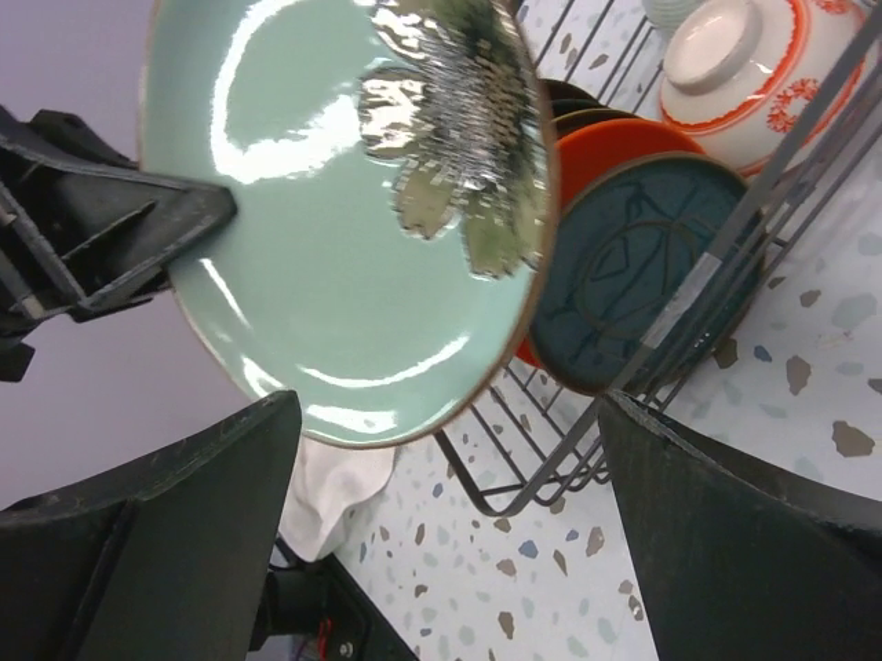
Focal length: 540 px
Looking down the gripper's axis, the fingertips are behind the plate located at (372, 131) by 9.5 cm.
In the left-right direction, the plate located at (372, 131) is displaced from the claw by 2.6 cm left.
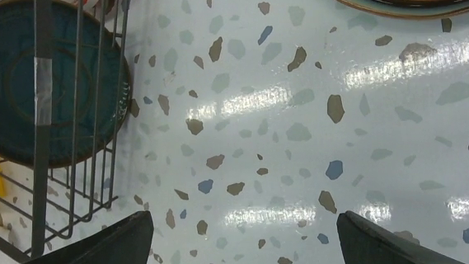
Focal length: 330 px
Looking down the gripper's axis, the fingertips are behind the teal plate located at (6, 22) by 15.6 cm.
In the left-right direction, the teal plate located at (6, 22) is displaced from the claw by 17.5 cm left.
